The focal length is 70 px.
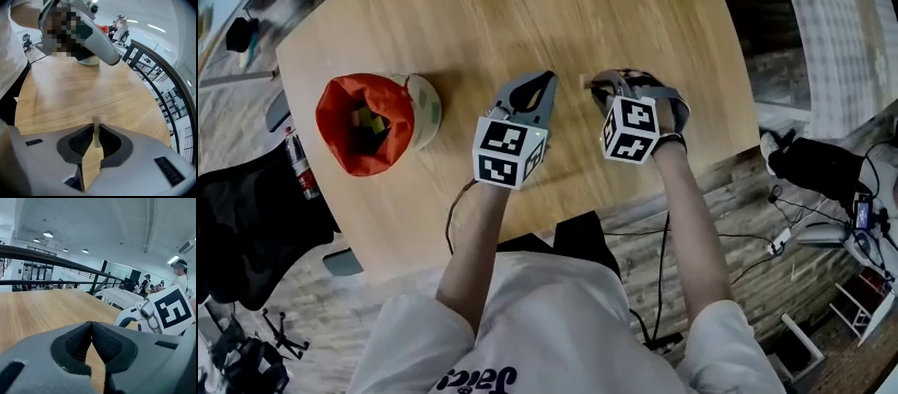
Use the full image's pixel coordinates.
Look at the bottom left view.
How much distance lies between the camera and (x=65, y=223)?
244.5 centimetres

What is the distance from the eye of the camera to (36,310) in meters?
0.258

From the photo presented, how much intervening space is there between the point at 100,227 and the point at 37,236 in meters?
4.840

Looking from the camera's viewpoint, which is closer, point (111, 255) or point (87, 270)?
point (87, 270)

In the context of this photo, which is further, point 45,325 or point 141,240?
point 141,240

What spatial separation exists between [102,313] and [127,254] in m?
5.393

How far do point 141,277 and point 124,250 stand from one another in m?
2.362

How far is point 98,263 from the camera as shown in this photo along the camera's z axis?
560.9cm

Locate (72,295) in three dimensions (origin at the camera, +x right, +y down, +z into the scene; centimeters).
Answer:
(-20.1, -0.1, 55.5)

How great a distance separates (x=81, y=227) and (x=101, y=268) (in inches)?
132.14

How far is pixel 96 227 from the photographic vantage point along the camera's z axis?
2.690 metres

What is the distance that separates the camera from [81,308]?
427 millimetres

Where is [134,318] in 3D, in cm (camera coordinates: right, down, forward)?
(8.5, 5.5, 16.2)

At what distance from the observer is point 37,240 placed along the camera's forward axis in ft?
10.453

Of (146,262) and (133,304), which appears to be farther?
(146,262)

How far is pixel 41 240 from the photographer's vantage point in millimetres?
3559

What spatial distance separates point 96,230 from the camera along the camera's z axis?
2.972 metres
